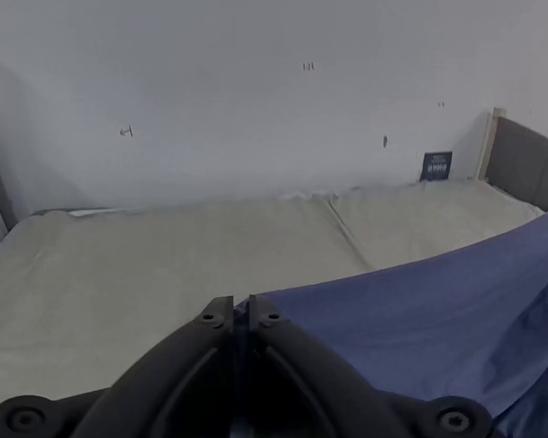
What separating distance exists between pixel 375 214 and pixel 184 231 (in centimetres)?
62.6

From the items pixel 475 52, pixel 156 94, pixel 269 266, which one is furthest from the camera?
pixel 475 52

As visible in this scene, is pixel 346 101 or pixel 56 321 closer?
pixel 56 321

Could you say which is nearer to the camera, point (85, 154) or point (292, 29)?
point (292, 29)

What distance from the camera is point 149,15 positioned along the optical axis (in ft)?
2.38

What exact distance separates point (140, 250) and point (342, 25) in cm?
97.2

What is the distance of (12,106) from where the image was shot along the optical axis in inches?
30.19

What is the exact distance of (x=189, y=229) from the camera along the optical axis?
2.915 ft

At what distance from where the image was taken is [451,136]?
1.19 meters

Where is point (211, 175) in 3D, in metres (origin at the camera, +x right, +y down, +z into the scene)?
(-0.228, -0.158, 1.075)

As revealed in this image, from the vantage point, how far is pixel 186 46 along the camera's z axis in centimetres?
81.0

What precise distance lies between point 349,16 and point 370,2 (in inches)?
3.99

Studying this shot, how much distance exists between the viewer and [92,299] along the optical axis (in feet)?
2.04

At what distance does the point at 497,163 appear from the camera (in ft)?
3.72

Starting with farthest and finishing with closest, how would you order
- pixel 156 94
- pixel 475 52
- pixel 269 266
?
1. pixel 475 52
2. pixel 156 94
3. pixel 269 266

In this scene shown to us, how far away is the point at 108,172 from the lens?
0.99m

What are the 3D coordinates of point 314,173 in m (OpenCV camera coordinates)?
(0.159, -0.175, 1.146)

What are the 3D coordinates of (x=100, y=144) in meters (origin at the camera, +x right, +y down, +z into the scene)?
(-0.622, -0.254, 0.927)

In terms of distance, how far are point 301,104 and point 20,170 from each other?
45.22 inches

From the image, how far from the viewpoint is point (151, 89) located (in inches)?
34.01

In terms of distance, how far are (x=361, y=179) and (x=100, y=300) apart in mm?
1025

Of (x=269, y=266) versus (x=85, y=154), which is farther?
(x=85, y=154)

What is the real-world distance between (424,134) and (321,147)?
478mm
